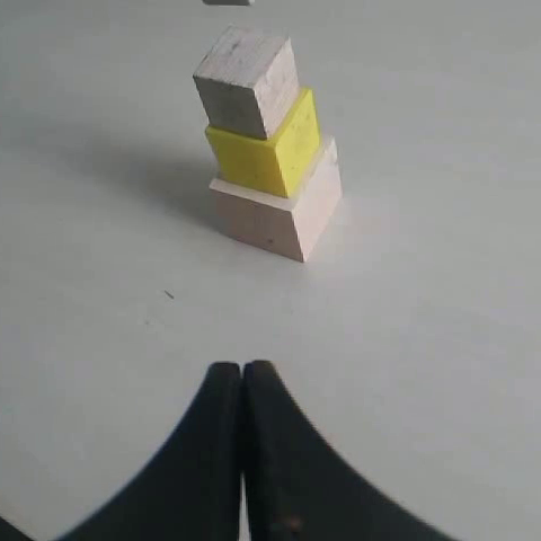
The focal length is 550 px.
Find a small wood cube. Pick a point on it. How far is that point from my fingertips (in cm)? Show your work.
Where the fingertips would meet: pixel (242, 403), depth ≈ 12.0 cm
Small wood cube: pixel (248, 85), depth ≈ 35.2 cm
Forward = object depth - fingertip depth = 35.2 - 12.0 = 23.2 cm
Right of the fingertips ≈ 0.7 cm
Down from the fingertips ≈ -13.6 cm
Straight-line distance = √(forward² + right² + down²) = √(23.2² + 0.7² + (-13.6)²) = 26.9 cm
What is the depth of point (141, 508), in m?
0.067
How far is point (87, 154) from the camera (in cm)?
63.6
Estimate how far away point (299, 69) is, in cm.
62.8
